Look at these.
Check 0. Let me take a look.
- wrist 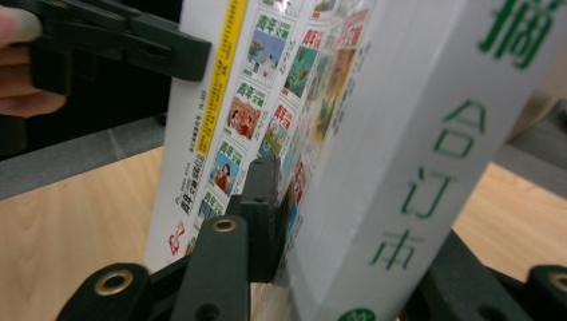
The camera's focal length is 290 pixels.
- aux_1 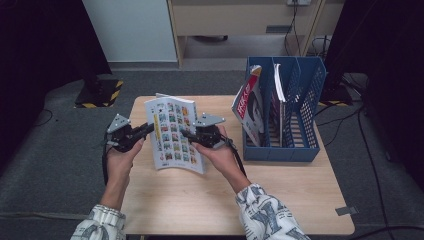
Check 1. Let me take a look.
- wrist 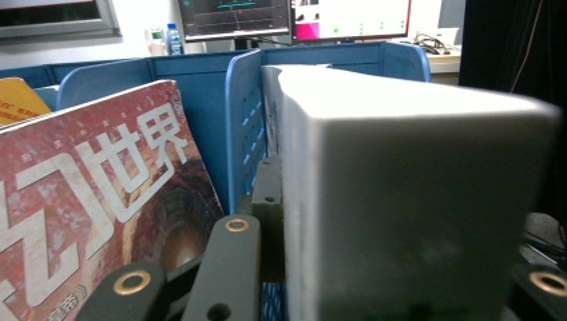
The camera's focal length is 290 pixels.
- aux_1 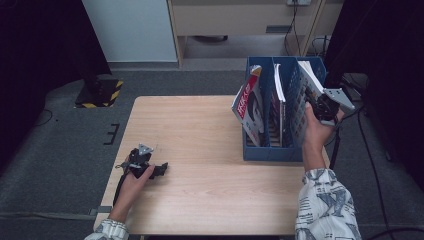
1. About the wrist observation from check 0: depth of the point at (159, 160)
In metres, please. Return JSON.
{"result_m": 0.357}
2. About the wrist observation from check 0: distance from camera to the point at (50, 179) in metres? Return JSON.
{"result_m": 1.199}
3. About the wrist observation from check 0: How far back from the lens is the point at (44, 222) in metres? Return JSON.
{"result_m": 0.282}
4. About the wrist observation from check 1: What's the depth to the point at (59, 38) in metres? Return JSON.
{"result_m": 1.277}
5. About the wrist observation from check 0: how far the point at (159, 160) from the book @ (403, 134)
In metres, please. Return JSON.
{"result_m": 0.356}
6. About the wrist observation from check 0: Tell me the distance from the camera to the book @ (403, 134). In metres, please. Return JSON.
{"result_m": 0.045}
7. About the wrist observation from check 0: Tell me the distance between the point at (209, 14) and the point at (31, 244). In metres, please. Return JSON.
{"result_m": 0.266}
